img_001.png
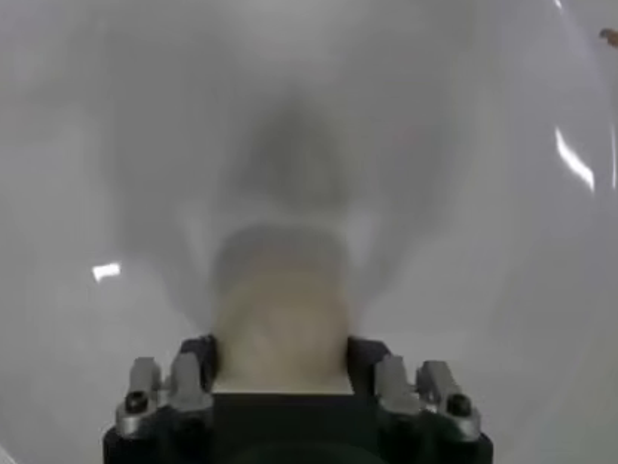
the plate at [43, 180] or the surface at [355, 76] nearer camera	The plate at [43, 180]
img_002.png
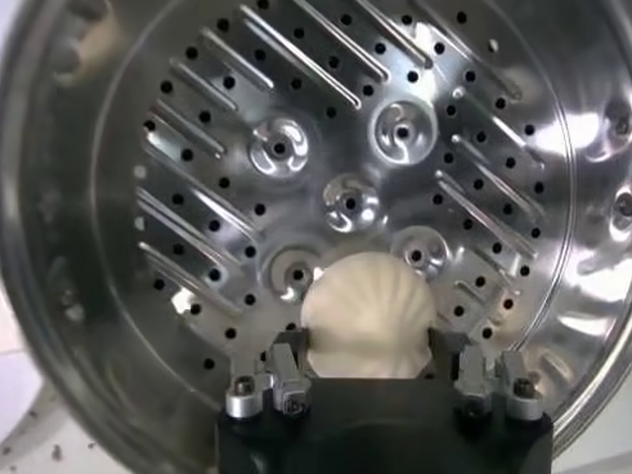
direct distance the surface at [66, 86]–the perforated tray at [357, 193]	14.8 cm
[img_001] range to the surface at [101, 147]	20.3 cm
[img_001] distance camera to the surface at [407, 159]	24.0 cm
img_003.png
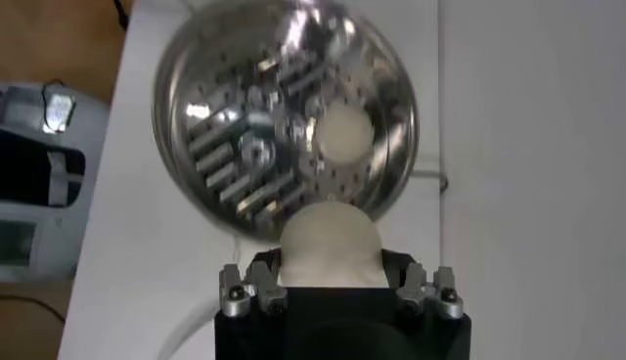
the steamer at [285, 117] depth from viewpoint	41.5 cm
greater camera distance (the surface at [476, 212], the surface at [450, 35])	The surface at [450, 35]
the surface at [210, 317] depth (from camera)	48.3 cm
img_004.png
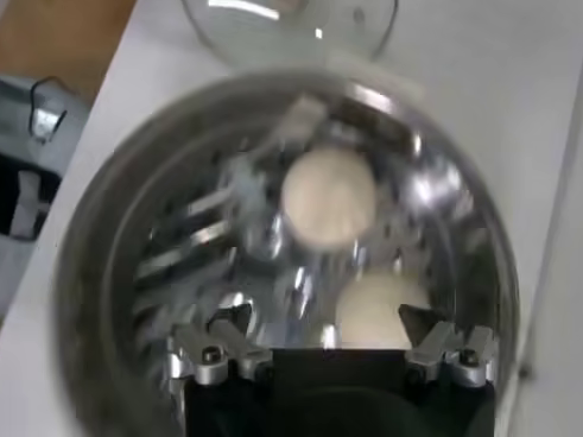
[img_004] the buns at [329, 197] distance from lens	29.0 cm
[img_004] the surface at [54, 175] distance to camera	89.5 cm
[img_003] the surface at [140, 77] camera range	52.7 cm
